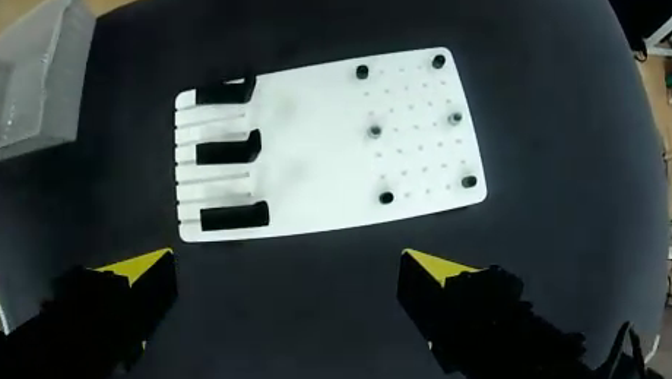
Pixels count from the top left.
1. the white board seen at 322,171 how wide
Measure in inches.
6.2 inches.
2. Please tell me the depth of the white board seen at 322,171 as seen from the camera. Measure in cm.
27.7 centimetres.
